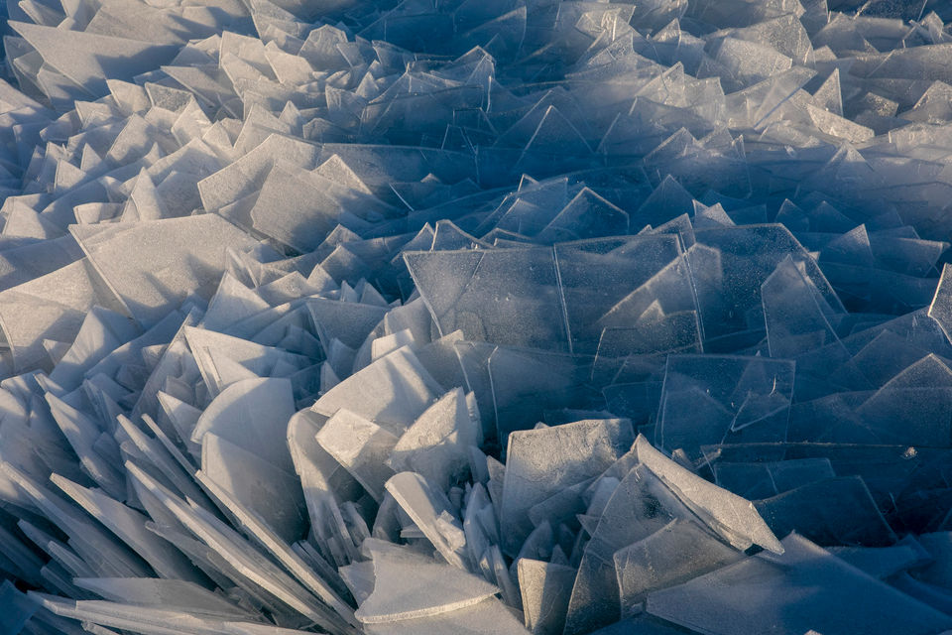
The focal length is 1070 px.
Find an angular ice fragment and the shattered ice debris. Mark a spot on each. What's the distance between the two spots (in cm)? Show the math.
Angular ice fragment: pixel (160, 260), depth ~ 286.5 cm
Shattered ice debris: pixel (417, 588), depth ~ 198.3 cm
Gap in the image plane ~ 99.2 cm
Depth gap = 286.5 - 198.3 = 88.2 cm
Distance = sqrt(gap in the image plane**2 + depth gap**2) = sqrt(99.2**2 + 88.2**2) = 132.7 cm
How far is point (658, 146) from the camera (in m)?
3.08
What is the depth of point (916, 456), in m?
2.14
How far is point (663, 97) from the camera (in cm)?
327.1
